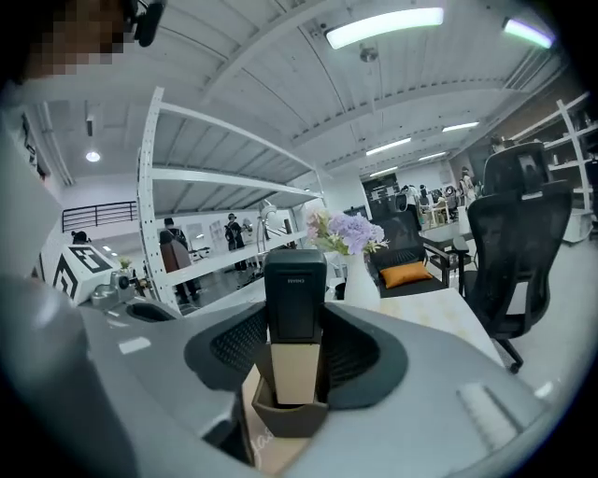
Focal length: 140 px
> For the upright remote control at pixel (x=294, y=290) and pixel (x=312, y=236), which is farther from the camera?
pixel (x=312, y=236)
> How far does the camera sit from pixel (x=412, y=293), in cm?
74.6 cm
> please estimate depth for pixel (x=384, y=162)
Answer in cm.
437.7 cm
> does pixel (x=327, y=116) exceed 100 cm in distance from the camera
yes
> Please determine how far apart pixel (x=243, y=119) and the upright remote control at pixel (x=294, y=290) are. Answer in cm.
252.3 cm
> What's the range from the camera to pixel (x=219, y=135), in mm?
819 mm
